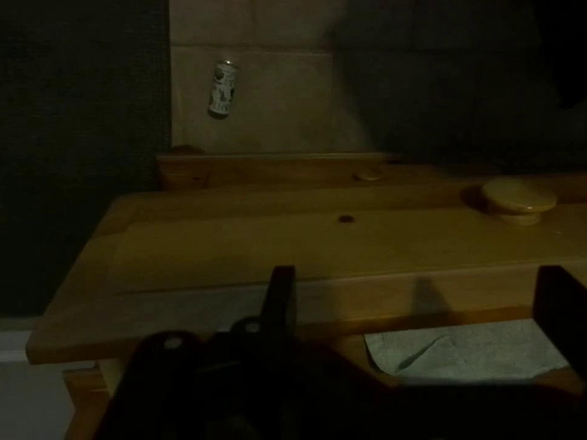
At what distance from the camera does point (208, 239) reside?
0.273 meters

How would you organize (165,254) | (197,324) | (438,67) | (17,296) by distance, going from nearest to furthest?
(197,324), (165,254), (438,67), (17,296)

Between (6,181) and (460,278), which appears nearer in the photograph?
(460,278)

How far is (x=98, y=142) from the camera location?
0.919 metres

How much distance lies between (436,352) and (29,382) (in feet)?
3.074

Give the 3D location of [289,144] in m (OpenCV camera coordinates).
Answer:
(-0.007, -0.158, 0.944)

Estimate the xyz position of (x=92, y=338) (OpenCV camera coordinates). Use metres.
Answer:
(-0.092, 0.055, 0.215)

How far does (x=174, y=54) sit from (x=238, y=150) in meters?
0.215

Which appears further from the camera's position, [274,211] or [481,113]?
[481,113]

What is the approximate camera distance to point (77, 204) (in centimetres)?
98.0

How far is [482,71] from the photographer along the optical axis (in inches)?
34.85

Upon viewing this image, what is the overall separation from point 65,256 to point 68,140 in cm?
27.4

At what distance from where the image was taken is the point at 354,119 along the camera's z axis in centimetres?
92.4

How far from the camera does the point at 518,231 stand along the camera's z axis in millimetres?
268

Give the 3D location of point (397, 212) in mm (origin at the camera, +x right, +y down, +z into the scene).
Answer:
(69, -5, 293)

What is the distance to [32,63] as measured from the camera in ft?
2.775

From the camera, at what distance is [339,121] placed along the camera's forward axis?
0.925 m

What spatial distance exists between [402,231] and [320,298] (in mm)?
78

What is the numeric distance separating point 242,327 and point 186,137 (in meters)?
0.860

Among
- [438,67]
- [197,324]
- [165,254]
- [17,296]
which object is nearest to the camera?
[197,324]

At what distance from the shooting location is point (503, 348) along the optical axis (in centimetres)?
42.7

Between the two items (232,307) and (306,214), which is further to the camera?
(306,214)

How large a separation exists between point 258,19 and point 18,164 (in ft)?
1.809
